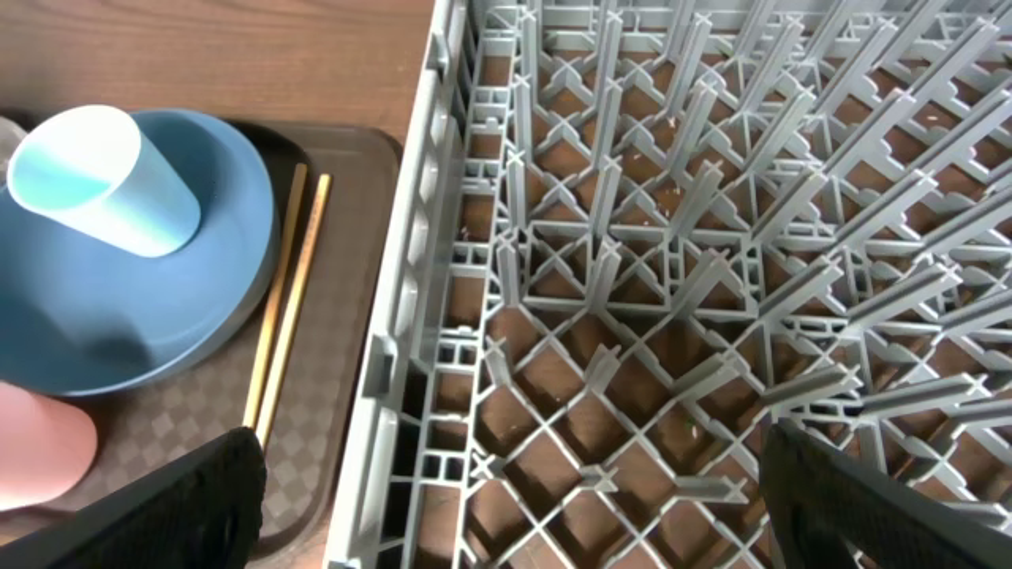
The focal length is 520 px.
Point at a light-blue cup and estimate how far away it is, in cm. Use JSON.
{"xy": [92, 179], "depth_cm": 33.2}
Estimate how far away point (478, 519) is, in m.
0.294
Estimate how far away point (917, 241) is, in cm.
32.7
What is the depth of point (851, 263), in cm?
32.4
